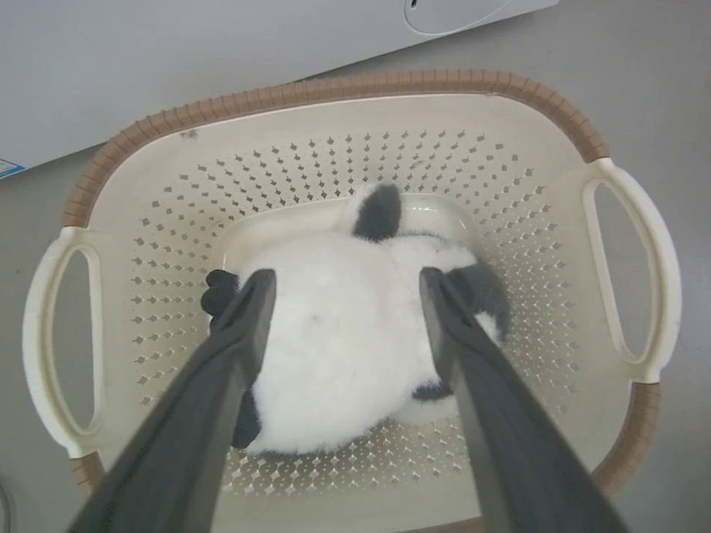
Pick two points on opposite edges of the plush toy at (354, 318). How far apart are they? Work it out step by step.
Physical size ≈ 12.6 cm
Opposite edges: (329, 231), (384, 418)
Apparent size = sqrt((384 - 329)^2 + (418 - 231)^2) = 195 px
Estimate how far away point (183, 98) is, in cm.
30.9
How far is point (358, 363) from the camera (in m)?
0.208
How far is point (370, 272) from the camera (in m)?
0.230
